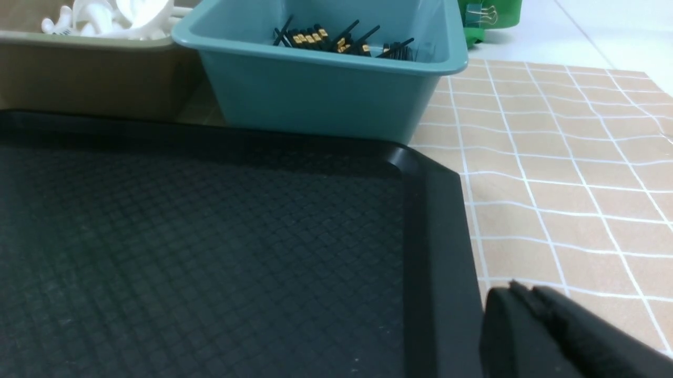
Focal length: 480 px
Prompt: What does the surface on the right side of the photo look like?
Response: It is a beige or tan surface with a grid of pale lines across it.

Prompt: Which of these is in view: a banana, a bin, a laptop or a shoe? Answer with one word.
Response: Bin

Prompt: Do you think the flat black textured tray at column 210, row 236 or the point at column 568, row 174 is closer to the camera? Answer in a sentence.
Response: The flat black textured tray is in front.

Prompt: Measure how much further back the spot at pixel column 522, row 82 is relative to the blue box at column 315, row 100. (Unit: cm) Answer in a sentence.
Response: The spot at pixel column 522, row 82 sits 17.1cm further back.

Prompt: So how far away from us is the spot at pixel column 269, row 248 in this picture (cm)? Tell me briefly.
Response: 33.2cm, roughly.

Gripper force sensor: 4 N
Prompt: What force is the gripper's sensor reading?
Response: The gripper's force sensor reads 4 N.

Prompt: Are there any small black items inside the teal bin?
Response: Yes, there are several small black items in the teal bin.

